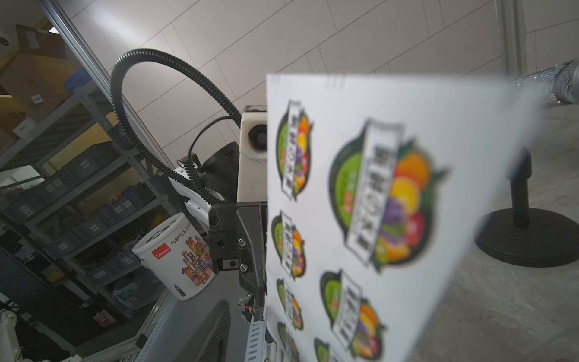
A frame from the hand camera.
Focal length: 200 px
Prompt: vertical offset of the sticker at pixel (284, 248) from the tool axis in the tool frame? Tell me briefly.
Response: Around 25 mm up, I think.

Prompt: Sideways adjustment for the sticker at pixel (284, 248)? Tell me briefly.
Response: 1 mm right, approximately.

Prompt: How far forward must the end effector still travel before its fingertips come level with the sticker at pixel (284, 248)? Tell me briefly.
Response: It's 10 mm.

